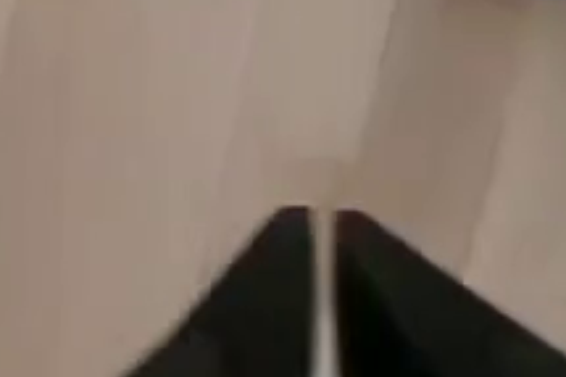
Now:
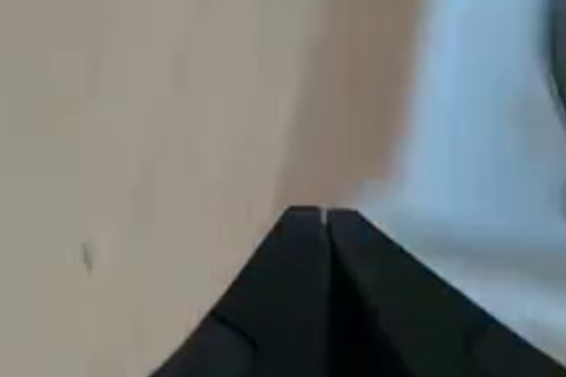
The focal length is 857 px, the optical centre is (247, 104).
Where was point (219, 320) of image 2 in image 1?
on the gripper
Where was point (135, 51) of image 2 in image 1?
out of view
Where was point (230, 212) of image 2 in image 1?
out of view
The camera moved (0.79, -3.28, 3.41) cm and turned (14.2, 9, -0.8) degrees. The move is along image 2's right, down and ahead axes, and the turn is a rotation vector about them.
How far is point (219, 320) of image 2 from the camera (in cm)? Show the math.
Match in image 1: it moves with the camera, so can't triangulate
Depth by eye ≈ 7.4 cm
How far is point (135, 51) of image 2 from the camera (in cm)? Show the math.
Match in image 1: out of view, so can't triangulate
Depth by eye ≈ 30.4 cm
